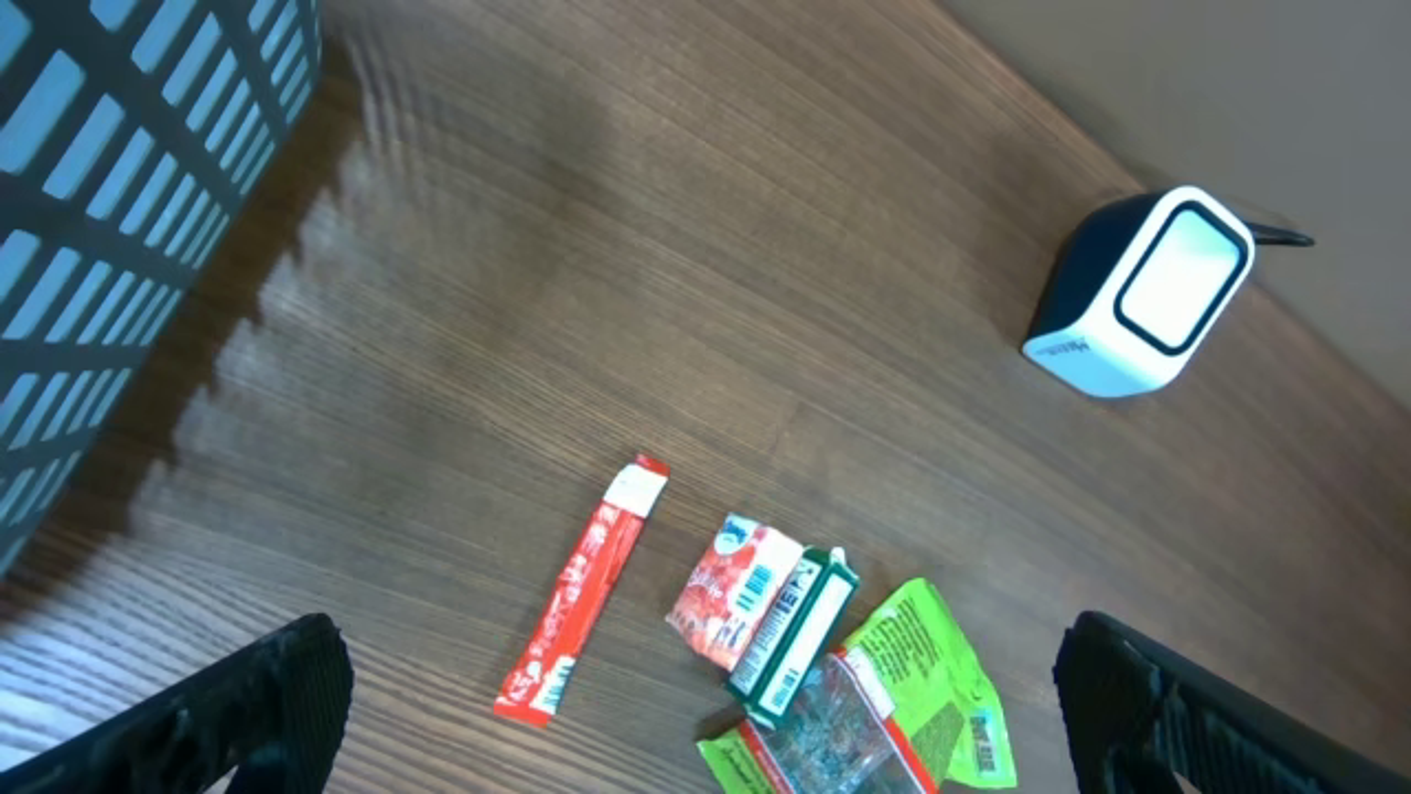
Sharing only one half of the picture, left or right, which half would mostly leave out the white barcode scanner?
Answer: left
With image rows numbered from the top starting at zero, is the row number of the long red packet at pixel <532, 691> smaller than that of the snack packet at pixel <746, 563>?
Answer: no
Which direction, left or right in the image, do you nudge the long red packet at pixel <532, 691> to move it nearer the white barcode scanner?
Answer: right
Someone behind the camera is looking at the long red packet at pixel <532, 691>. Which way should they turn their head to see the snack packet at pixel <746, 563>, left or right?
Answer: right
